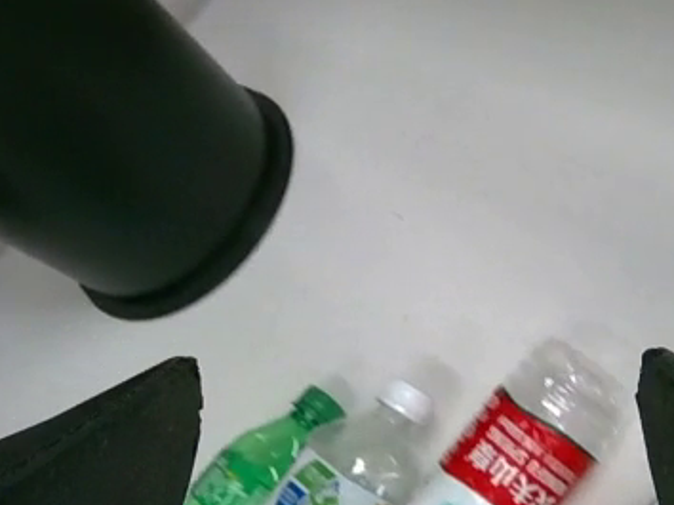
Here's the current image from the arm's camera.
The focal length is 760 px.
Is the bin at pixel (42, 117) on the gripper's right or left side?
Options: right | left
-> left
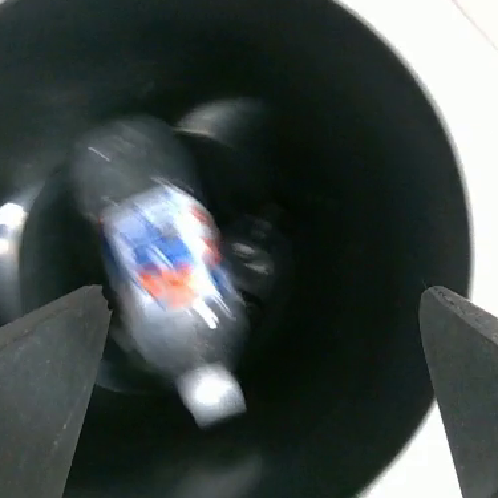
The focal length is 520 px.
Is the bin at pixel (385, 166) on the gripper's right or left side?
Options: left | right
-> right
